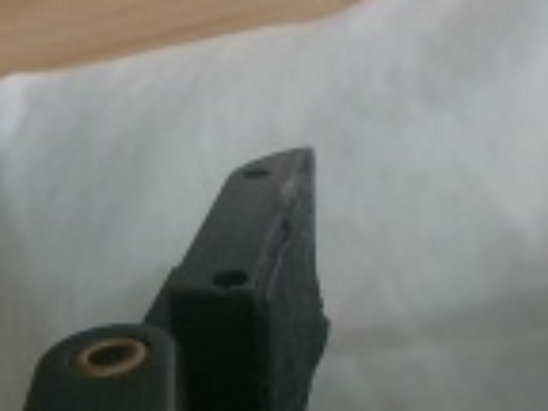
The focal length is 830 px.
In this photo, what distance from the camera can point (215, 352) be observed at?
0.077 meters

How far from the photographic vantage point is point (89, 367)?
0.071 m

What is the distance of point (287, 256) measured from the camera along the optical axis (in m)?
0.086

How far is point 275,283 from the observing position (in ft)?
0.263

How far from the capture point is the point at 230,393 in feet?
0.258

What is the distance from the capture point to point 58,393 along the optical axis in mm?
68

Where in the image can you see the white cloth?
(500, 97)

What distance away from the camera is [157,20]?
1.025 feet

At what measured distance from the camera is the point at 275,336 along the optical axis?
0.080 metres
